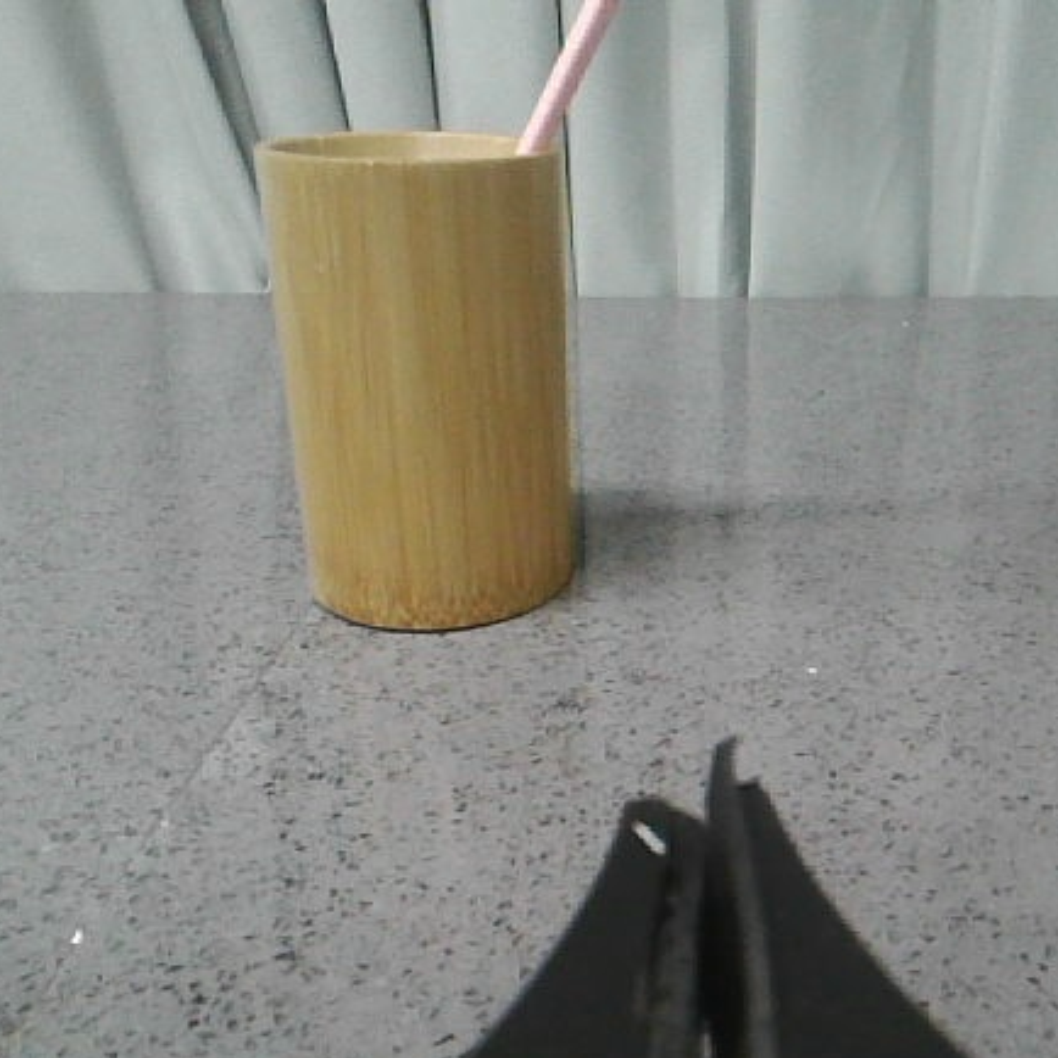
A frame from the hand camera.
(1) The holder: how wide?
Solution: Probably around 76 millimetres.
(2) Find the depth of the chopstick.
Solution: Roughly 324 millimetres from the viewpoint.
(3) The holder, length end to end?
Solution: Roughly 149 millimetres at its longest.
